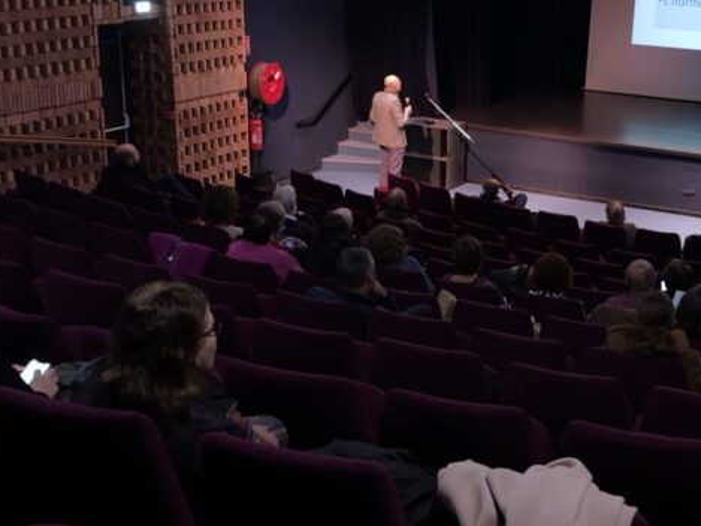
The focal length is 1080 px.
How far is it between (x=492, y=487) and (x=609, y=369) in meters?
2.44

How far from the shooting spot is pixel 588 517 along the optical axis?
215 centimetres

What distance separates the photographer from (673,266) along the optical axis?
6739 mm

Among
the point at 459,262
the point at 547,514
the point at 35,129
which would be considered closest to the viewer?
the point at 547,514

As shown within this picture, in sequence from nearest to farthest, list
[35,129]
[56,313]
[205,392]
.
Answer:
1. [205,392]
2. [56,313]
3. [35,129]

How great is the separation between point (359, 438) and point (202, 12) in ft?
28.9

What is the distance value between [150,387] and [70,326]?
158 cm

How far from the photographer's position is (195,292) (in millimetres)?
3095

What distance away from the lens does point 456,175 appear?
13.1m

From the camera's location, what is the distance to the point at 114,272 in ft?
18.0

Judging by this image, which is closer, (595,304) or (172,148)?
(595,304)

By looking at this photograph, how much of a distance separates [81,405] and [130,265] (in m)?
2.66

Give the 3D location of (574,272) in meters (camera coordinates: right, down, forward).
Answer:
(1.65, 0.07, 7.80)

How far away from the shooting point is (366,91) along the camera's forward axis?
14.4 metres

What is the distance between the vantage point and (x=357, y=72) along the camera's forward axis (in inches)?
563

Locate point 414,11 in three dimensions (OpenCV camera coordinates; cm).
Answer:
(82, -321, 1376)

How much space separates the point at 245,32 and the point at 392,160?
2171mm

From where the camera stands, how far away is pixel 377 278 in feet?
20.9

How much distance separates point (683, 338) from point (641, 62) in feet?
33.4

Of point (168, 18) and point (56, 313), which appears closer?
point (56, 313)

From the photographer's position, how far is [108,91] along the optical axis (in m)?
11.3

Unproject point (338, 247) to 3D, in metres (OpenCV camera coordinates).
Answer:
(-0.06, -0.09, 6.44)

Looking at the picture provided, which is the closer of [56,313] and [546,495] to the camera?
[546,495]
